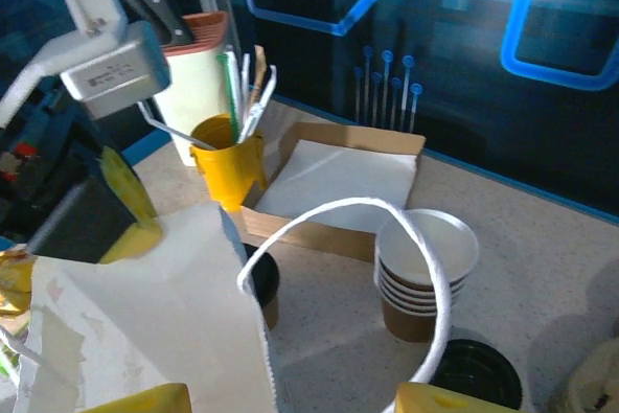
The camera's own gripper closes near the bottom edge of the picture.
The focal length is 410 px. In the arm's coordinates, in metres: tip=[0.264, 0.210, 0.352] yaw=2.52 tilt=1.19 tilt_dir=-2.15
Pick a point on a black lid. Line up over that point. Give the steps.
Black lid: pixel (474, 368)
Where the gripper would land: below the image
Offset right in the image ≈ 0.147 m
Offset up in the image ≈ 0.146 m
Image right, in the arm's axes = (cos(yaw), sin(yaw)) = (cos(2.52), sin(2.52)) = (-0.813, 0.582)
Image up, in the arm's axes = (-sin(yaw), cos(yaw)) = (-0.582, -0.813)
Move = offset right × image right + offset up × image up = 0.147 × (-0.813, 0.582) + 0.146 × (-0.582, -0.813) = (-0.204, -0.033) m
Target = tip + move = (0.264, 0.210) + (-0.204, -0.033) = (0.060, 0.177) m
Distance to move = √((-0.204)² + (-0.033)²) = 0.207 m
Lined up already (within 0.02 m)? 0.207 ≥ 0.02, so no
